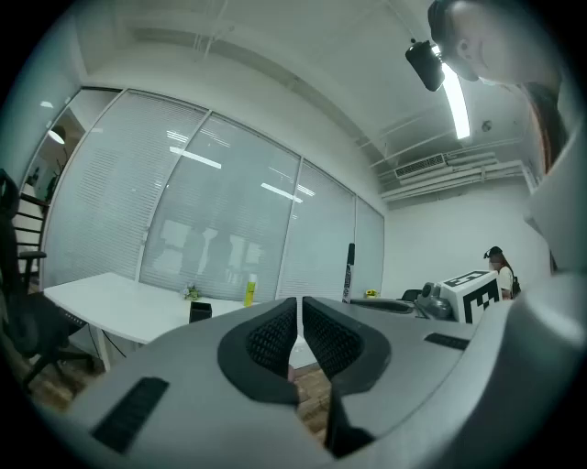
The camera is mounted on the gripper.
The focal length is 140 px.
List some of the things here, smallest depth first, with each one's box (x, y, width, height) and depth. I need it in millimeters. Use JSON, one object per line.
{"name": "small potted plant", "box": [181, 282, 18, 19], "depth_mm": 715}
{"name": "yellow-green bottle", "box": [244, 274, 13, 33], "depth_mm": 939}

